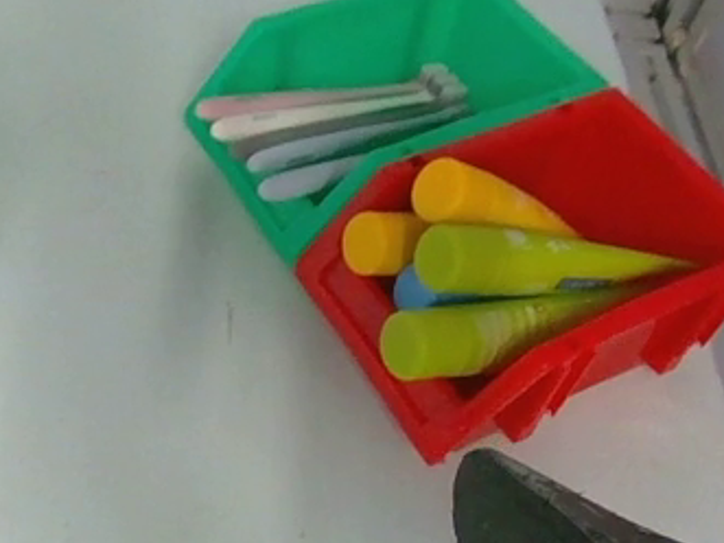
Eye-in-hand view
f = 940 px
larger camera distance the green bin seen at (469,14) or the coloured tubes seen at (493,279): the green bin
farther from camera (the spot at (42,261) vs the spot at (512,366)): the spot at (42,261)
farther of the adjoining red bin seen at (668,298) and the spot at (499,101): the spot at (499,101)
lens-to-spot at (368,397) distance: 46 cm
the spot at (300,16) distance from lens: 51 cm
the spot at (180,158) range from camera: 54 cm
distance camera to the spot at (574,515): 11 cm
